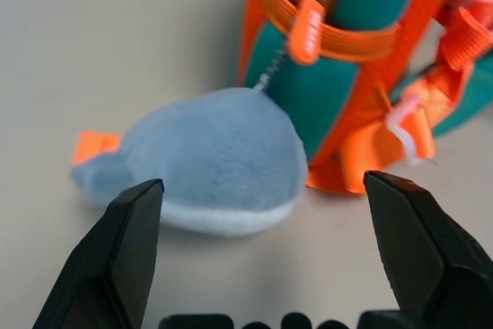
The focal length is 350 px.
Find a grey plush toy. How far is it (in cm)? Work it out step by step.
Pixel: (209, 159)
Edge pixels: (171, 104), (208, 234)
Apparent size = √((208 - 171)² + (234 - 104)²) = 135 px
Physical size ≈ 6.2 cm
Distance = focal length · physical size / apparent size = 350 · 6.2 / 135 = 16.1 cm
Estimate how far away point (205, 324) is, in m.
0.07
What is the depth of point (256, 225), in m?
0.16
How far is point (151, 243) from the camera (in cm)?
10.7
